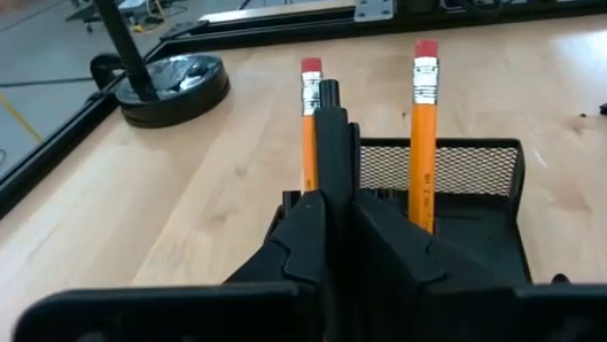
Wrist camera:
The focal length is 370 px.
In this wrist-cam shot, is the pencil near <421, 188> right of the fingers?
Yes.
